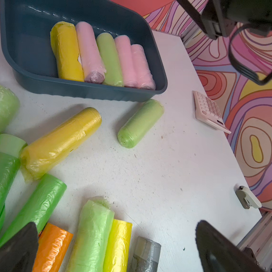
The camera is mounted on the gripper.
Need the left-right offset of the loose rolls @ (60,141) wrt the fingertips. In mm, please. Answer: left 88 millimetres
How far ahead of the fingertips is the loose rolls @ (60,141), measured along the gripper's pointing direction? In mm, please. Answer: 171 millimetres
